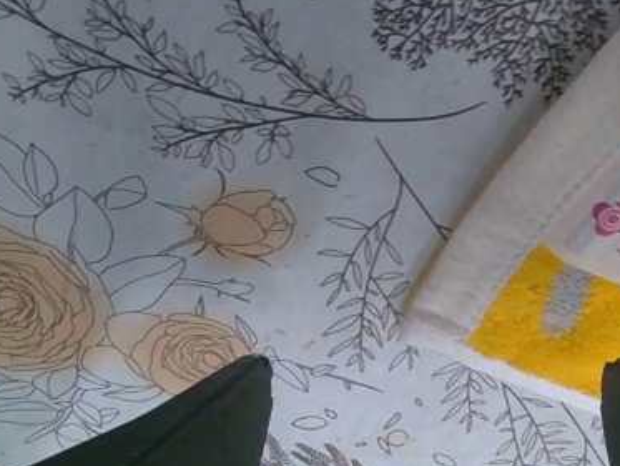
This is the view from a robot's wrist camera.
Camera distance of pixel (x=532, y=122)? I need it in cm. 14.1
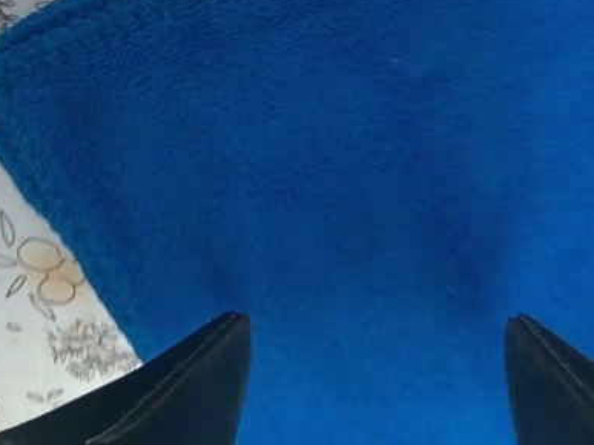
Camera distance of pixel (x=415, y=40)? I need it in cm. 14.7
